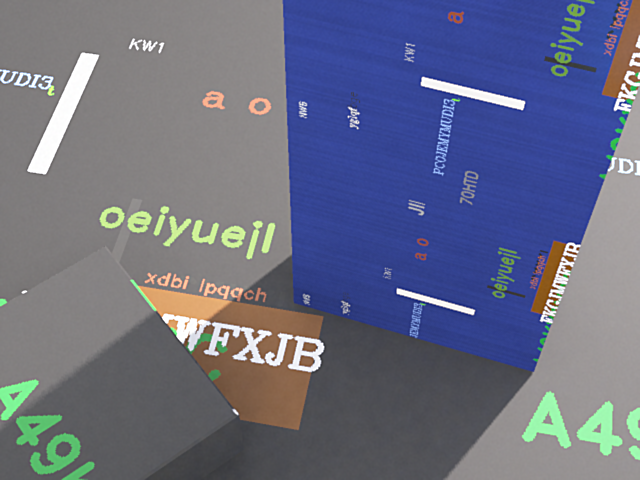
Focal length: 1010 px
Operator: Is the spot at [305, 5] more remote from the camera than the spot at [609, 199]? Yes or no?
Robot: no
Operator: How far does the camera sit from the spot at [260, 135]?
Robot: roughly 42.0 centimetres
Operator: Does the spot at [418, 97] fall at a range of less than 10 centimetres from the camera? Yes or no?
Robot: no
Operator: Say the depth of the spot at [305, 130].
Robot: roughly 29.2 centimetres
Operator: How far back from the lens is the spot at [329, 261]?
Robot: roughly 34.2 centimetres
Operator: How much is the distance from the spot at [397, 264] to the spot at [305, 130]?
Robot: roughly 6.3 centimetres
Operator: camera to the spot at [397, 264] distance pls
Robot: roughly 33.1 centimetres
Operator: Please determine how far apart the spot at [609, 199] and the spot at [260, 135] are.
Robot: roughly 14.3 centimetres
